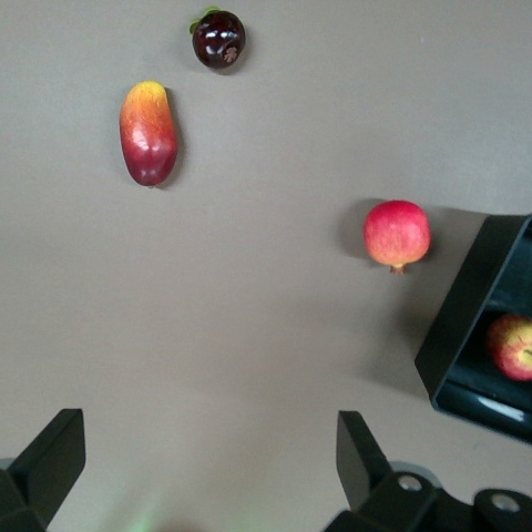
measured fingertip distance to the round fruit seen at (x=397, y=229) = 0.382 m
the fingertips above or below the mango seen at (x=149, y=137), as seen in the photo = below
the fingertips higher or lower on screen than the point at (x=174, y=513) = higher
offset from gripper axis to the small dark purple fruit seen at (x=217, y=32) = 0.012 m left / 0.297 m up
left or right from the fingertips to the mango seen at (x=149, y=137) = left
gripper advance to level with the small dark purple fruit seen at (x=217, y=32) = 0.334 m
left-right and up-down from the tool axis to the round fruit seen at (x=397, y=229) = 0.188 m right / 0.080 m up
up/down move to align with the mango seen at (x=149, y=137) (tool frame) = 0.187 m up
